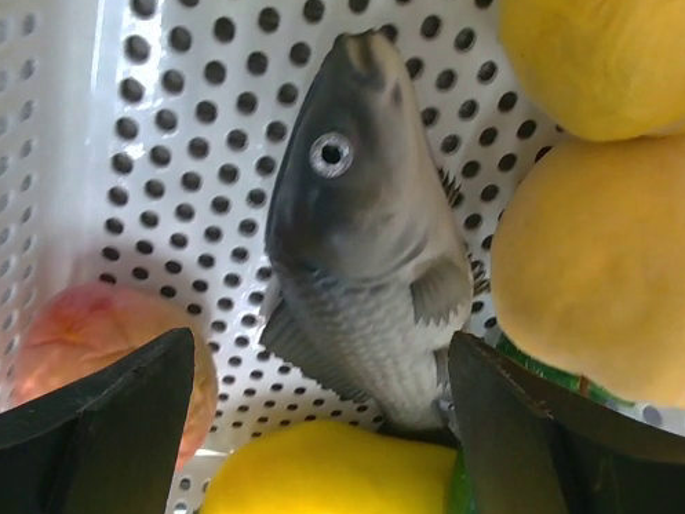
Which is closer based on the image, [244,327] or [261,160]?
[261,160]

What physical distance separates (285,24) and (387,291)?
7.8 centimetres

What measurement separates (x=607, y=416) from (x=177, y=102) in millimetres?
135

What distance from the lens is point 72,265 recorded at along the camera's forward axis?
184 mm

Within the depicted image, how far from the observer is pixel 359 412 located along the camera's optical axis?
250 mm

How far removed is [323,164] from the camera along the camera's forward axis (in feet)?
0.442

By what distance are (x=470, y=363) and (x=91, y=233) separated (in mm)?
130

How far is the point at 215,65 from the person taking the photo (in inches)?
5.98

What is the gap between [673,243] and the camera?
12.2 centimetres

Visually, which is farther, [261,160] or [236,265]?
[236,265]

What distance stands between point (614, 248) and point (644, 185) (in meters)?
0.016

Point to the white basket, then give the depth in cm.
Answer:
[161, 113], 15.9 cm

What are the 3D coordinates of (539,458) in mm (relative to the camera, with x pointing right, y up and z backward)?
(31, -32, -85)

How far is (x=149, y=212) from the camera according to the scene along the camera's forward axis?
7.05 inches

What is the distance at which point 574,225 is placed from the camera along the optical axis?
135mm

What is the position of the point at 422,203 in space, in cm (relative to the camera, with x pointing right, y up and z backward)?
(2.1, 1.4, -14.0)

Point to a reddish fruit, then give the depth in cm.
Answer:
(93,342), 15.6 cm

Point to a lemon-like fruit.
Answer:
(327, 499)

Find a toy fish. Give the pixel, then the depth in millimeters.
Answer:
[363,237], 142 millimeters

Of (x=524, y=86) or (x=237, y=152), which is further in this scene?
(x=237, y=152)

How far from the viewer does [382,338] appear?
0.165m
